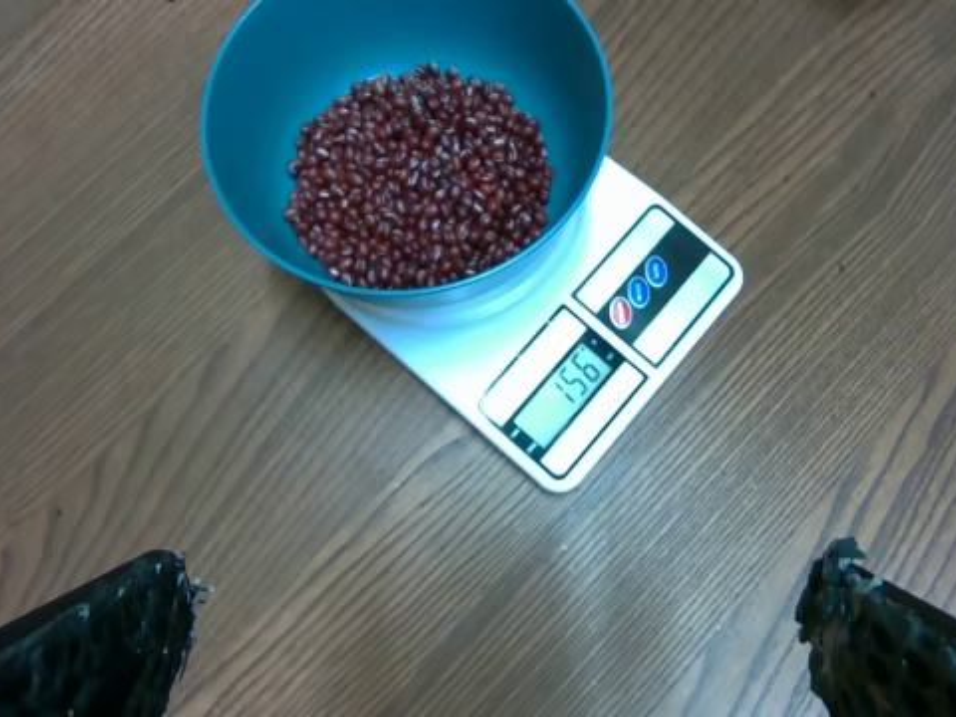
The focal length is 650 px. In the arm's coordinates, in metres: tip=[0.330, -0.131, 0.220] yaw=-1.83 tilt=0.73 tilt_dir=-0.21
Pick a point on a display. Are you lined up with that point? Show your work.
Display: pixel (568, 389)
Where the gripper would land if lowered straight down: (523, 557)
Gap right in the picture ≈ 0.021 m
Gap up in the picture ≈ 0.079 m
Picture right, in the arm's axes = (cos(yaw), sin(yaw)) = (cos(-1.83), sin(-1.83)) = (-0.256, -0.967)
Picture up, in the arm's axes = (-sin(yaw), cos(yaw)) = (0.967, -0.256)
Move = gap right × picture right + gap up × picture up = 0.021 × (-0.256, -0.967) + 0.079 × (0.967, -0.256) = (0.071, -0.041) m
Goal = tip + move = (0.330, -0.131) + (0.071, -0.041) = (0.401, -0.172) m
Distance to move = √(0.071² + (-0.041)²) = 0.082 m
Lined up (within 0.02 m)? 0.082 ≥ 0.02, so no
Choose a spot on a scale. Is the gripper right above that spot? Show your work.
Scale: pixel (550, 355)
Where the gripper would land if lowered straight down: (523, 557)
Gap right in the picture ≈ 0.013 m
Gap up in the picture ≈ 0.096 m
Picture right, in the arm's axes = (cos(yaw), sin(yaw)) = (cos(-1.83), sin(-1.83)) = (-0.256, -0.967)
Picture up, in the arm's axes = (-sin(yaw), cos(yaw)) = (0.967, -0.256)
Move = gap right × picture right + gap up × picture up = 0.013 × (-0.256, -0.967) + 0.096 × (0.967, -0.256) = (0.090, -0.037) m
Goal = tip + move = (0.330, -0.131) + (0.090, -0.037) = (0.420, -0.168) m
Distance to move = √(0.090² + (-0.037)²) = 0.097 m
Lined up (within 0.02 m)? 0.097 ≥ 0.02, so no
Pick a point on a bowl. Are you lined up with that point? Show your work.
Bowl: pixel (301, 48)
Where the gripper would land if lowered straight down: (523, 557)
Gap right in the picture ≈ -0.102 m
Gap up in the picture ≈ 0.226 m
Picture right, in the arm's axes = (cos(yaw), sin(yaw)) = (cos(-1.83), sin(-1.83)) = (-0.256, -0.967)
Picture up, in the arm's axes = (-sin(yaw), cos(yaw)) = (0.967, -0.256)
Move = gap right × picture right + gap up × picture up = -0.102 × (-0.256, -0.967) + 0.226 × (0.967, -0.256) = (0.245, 0.041) m
Goal = tip + move = (0.330, -0.131) + (0.245, 0.041) = (0.575, -0.090) m
Distance to move = √(0.245² + 0.041²) = 0.248 m
Lined up (within 0.02 m)? 0.248 ≥ 0.02, so no
